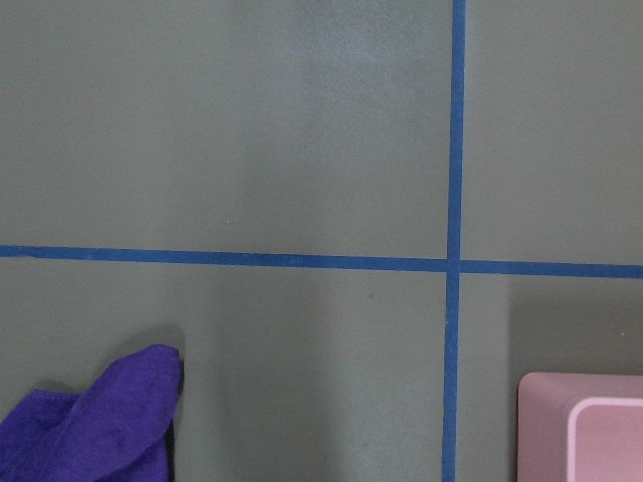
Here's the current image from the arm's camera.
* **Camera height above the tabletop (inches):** 14.2
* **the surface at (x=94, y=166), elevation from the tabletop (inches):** 0.0
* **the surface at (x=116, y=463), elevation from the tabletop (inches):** 2.3
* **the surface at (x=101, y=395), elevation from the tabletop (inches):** 2.0
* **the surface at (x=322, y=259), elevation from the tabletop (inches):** 0.0
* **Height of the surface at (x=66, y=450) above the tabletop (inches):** 3.0
